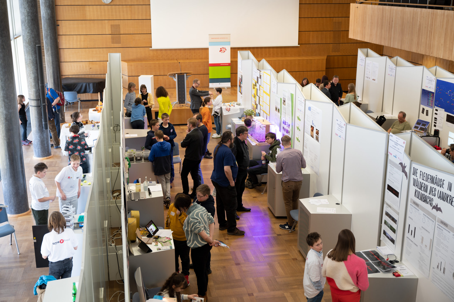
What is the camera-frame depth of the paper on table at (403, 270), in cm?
426.2
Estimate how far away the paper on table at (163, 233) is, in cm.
486.7
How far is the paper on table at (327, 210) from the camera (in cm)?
546.1
